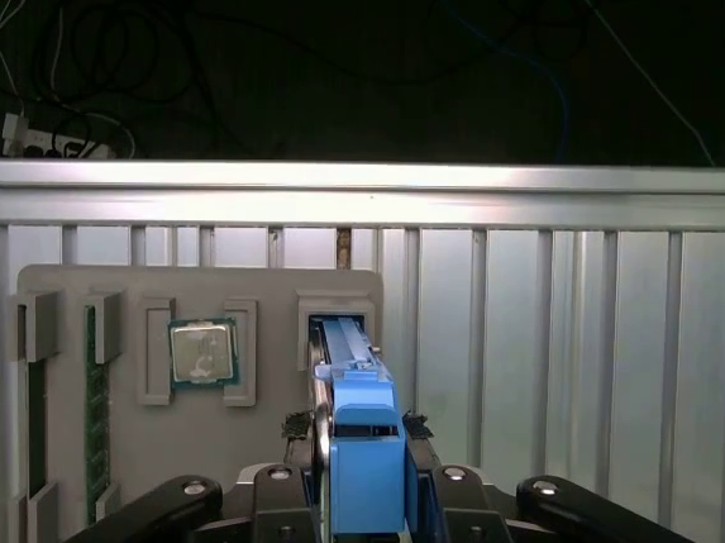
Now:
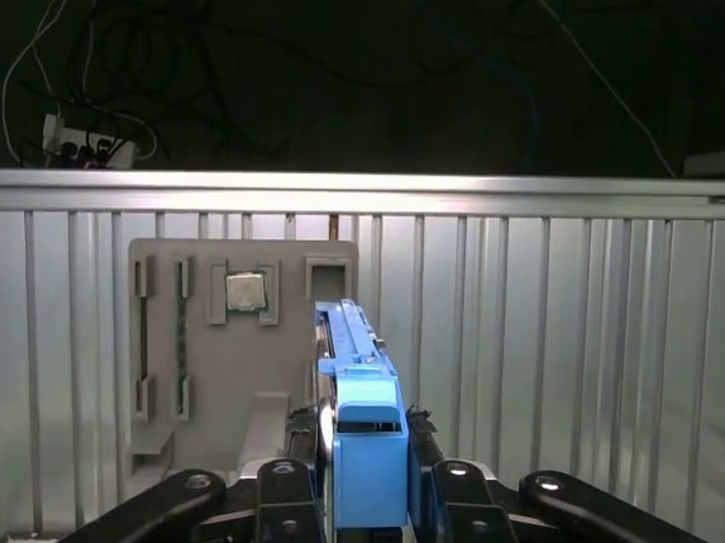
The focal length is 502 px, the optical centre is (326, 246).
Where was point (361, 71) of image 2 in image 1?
[368, 64]
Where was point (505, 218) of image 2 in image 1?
[609, 233]
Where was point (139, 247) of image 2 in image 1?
[35, 279]
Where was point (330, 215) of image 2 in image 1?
[338, 229]
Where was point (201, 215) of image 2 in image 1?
[136, 230]
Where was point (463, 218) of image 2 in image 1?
[545, 233]
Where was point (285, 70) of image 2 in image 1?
[281, 63]
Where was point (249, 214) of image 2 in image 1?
[211, 227]
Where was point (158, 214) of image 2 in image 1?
[67, 228]
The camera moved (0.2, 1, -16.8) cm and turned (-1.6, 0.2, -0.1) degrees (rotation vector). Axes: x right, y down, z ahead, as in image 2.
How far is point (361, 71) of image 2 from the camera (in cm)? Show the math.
Match in image 1: (368, 64)
Lens distortion: small
Without the rotation = (368, 64) rotated by (1.6, -0.2, 0.1) degrees = (367, 48)
Shift in y = 48 - 71 = -23 px
Pixels from centre = 48 - 246 = -198 px
Depth = (focal length * move down - pixels from centre * move ahead) / shift = (502 * 1 - (-198) * (-16.8)) / (-23) = (502 - 3326.4) / (-23) = -2824.4 / (-23) = 122.8 cm
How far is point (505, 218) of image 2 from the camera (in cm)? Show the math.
Match in image 1: (609, 233)
Lens distortion: small
Without the rotation = (609, 233) rotated by (1.6, -0.2, 0.1) degrees = (607, 219)
Shift in x = 607 - 505 = 102 px
Pixels from centre = 607 - 326 = 281 px
Depth = (focal length * move right - pixels from centre * move ahead) / shift = (502 * 0.2 - 281 * (-16.8)) / 102 = (100.4 - (-4720.8)) / 102 = 4821.2 / 102 = 47.3 cm
